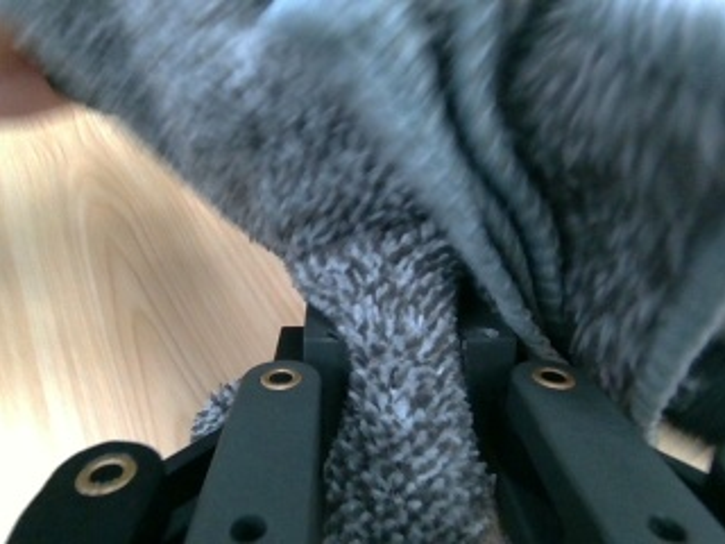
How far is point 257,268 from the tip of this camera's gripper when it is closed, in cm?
12.9

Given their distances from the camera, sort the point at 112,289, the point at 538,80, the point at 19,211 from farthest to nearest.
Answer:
1. the point at 19,211
2. the point at 112,289
3. the point at 538,80

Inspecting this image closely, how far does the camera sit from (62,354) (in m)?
0.210

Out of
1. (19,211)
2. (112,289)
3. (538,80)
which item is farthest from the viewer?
(19,211)

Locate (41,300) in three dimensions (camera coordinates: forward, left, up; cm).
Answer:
(22.8, 15.2, -1.3)

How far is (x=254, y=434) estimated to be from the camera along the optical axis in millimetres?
60

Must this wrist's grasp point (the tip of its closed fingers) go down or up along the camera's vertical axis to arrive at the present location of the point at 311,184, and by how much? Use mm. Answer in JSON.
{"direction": "up", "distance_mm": 21}

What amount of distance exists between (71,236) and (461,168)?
0.240 meters

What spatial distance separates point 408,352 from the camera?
7.6 cm

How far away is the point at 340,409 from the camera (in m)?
0.078

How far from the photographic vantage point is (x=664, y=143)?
0.214ft

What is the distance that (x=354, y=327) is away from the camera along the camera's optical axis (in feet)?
0.259

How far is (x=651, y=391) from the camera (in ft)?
0.258

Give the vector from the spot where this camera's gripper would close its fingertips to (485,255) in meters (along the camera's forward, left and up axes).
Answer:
(-0.029, -0.015, 0.009)

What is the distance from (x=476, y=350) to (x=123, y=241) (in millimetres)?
221

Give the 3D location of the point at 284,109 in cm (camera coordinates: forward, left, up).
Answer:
(7.8, 1.3, 2.6)

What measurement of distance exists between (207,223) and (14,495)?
13.8 centimetres

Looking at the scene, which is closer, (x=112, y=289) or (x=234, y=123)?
(x=234, y=123)

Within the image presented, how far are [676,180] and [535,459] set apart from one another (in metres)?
0.041

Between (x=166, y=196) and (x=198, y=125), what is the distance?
19.7 cm

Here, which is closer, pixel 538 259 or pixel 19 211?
pixel 538 259

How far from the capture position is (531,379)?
0.239 feet

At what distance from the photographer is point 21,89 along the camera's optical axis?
0.147 m

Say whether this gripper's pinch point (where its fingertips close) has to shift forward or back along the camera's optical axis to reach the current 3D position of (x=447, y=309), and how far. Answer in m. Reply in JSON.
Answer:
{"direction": "back", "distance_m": 0.033}

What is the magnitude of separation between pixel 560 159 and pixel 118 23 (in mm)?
74

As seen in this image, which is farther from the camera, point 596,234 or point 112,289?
point 112,289

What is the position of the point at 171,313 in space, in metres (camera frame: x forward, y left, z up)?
(0.218, 0.086, -0.019)
